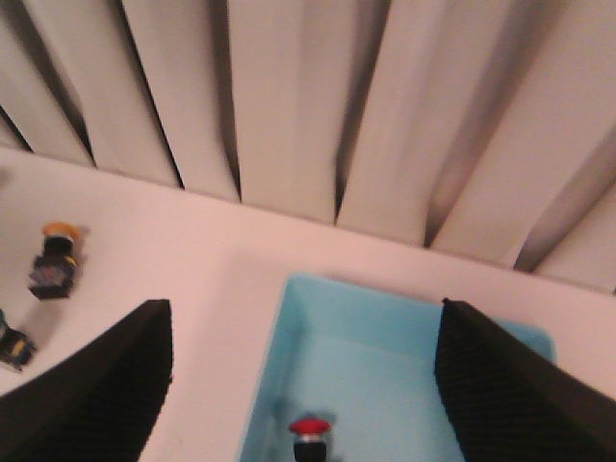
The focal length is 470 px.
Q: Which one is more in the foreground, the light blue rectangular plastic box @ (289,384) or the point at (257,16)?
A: The point at (257,16).
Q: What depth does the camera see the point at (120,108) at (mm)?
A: 512 millimeters.
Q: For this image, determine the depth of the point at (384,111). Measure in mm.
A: 411 millimeters.
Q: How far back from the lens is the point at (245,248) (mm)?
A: 579 millimeters.
